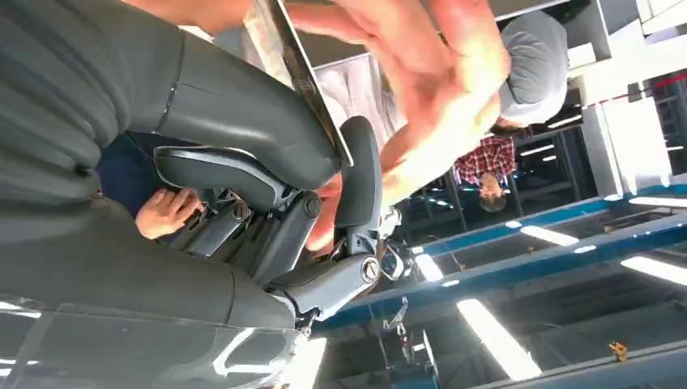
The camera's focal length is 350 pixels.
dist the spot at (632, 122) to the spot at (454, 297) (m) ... 3.66
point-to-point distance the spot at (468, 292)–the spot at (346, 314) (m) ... 1.59
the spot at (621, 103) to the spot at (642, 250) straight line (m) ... 2.18
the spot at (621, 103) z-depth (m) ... 5.00
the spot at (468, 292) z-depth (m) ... 4.45
